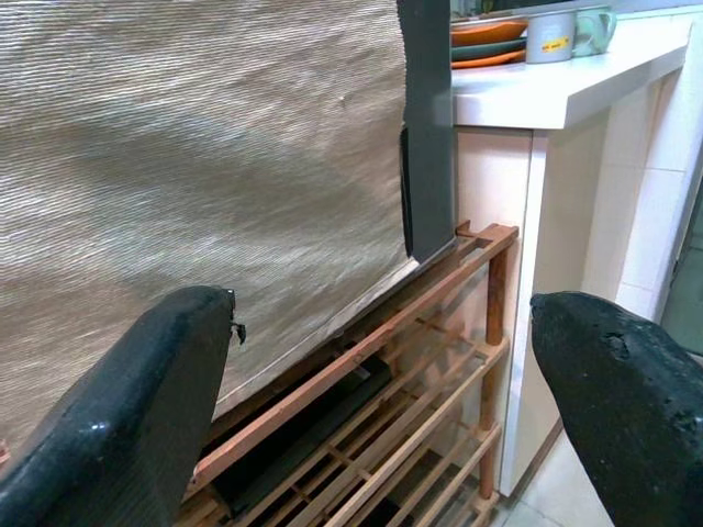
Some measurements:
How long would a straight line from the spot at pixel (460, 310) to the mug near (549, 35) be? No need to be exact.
56 centimeters
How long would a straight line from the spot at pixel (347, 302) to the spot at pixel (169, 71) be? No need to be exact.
22 centimeters
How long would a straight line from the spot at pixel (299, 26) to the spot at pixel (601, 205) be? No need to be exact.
70 centimeters
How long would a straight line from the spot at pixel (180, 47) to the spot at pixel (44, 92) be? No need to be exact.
7 centimeters
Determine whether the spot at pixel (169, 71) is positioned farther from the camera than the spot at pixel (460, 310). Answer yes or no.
no
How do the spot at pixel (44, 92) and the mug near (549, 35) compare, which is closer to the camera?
the spot at pixel (44, 92)
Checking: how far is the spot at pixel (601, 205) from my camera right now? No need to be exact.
79 centimeters
